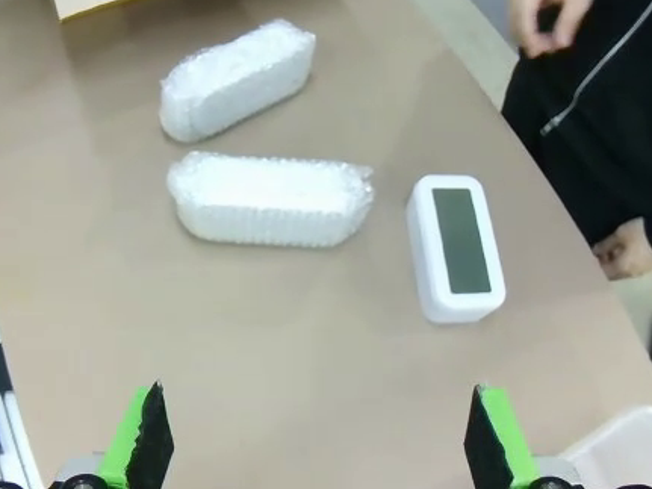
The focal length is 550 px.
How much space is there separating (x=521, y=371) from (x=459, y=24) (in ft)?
5.67

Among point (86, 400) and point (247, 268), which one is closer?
point (86, 400)

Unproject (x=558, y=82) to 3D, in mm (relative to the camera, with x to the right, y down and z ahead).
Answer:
(313, -213, 664)

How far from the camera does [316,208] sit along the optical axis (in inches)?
17.87

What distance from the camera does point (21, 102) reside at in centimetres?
54.7

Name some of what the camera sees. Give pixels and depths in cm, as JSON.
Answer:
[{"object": "bare white clock", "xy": [456, 247], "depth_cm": 49.1}]

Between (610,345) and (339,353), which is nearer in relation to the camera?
(339,353)

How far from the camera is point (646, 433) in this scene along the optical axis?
15.90 inches

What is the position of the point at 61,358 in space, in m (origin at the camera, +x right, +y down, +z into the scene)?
(-0.234, 0.102, 0.439)

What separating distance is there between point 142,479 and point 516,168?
1.888 ft

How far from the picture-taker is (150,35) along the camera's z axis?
0.61 meters

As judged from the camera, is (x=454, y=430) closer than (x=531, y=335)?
Yes

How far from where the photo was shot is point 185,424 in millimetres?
434

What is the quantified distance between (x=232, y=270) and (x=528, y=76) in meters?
0.52

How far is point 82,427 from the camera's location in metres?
0.42

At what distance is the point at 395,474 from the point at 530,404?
14.9cm

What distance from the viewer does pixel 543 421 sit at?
48.1 centimetres

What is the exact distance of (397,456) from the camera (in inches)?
17.69
